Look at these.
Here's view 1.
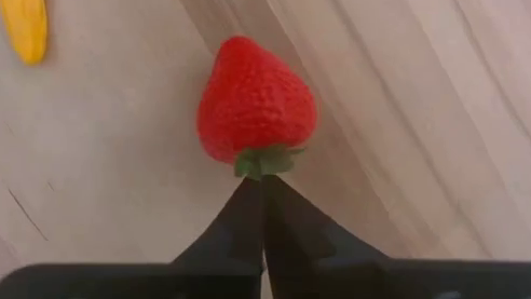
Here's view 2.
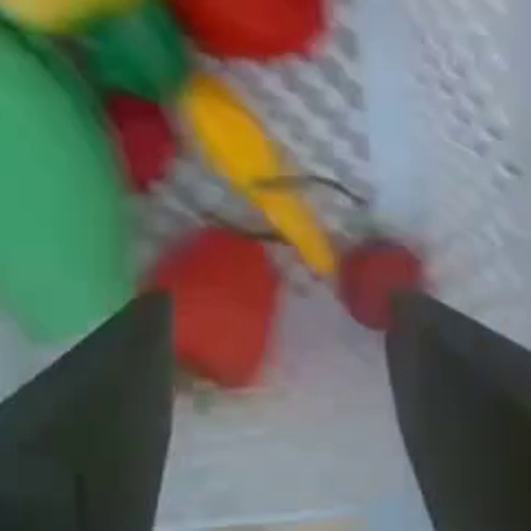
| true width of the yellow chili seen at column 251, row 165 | 0.016 m |
